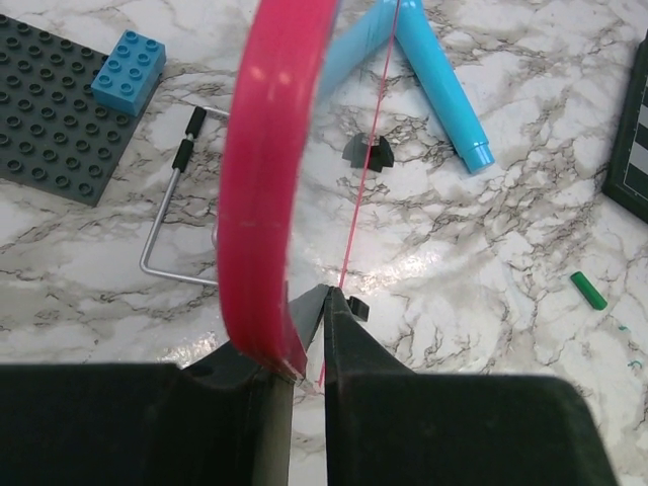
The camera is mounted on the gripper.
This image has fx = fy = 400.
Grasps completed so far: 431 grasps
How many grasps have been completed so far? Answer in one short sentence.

So far, 431 grasps have been completed.

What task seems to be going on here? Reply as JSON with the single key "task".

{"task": "handling a curved, pink-edged object above a marbled surface"}

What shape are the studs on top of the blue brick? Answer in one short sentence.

The studs are round.

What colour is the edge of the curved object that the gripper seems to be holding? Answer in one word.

Pink

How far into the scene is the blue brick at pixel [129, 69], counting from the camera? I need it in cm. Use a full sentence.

As far as I can tell, the blue brick at pixel [129, 69] is 30.2 centimeters from the camera.

